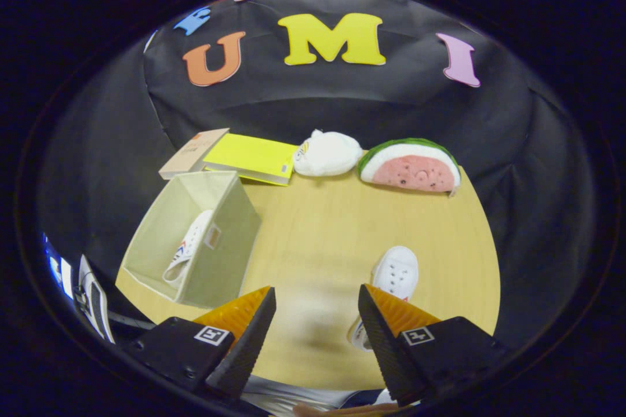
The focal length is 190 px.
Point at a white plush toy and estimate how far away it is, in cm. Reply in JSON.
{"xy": [326, 153], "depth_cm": 45.0}
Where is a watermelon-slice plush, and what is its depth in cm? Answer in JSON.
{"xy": [410, 168], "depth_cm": 40.7}
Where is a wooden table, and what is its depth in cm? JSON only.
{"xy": [320, 231], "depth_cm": 41.3}
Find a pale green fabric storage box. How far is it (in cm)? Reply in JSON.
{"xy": [233, 242], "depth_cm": 30.9}
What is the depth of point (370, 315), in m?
0.105
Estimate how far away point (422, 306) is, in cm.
28.0
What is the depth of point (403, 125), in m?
0.571
